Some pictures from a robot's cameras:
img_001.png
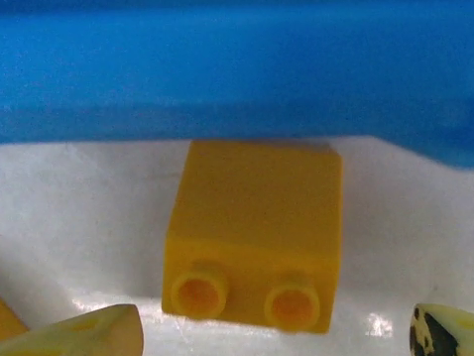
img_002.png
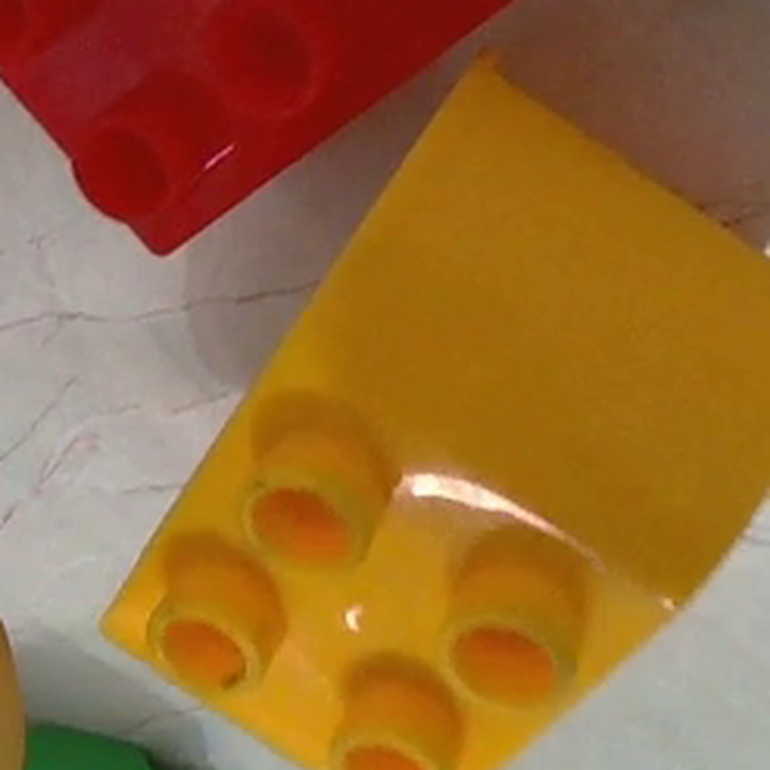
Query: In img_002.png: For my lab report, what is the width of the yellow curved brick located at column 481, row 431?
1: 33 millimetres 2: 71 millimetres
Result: 1
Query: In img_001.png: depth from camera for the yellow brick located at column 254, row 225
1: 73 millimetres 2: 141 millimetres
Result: 1
